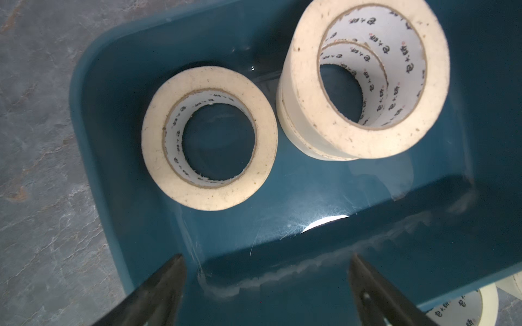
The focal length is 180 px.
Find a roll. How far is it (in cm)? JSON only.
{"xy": [202, 86], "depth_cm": 15.6}
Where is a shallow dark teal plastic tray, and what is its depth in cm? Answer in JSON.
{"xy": [430, 203], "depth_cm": 20.8}
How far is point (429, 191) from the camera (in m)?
0.21
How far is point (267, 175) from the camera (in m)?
0.16
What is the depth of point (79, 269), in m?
0.20
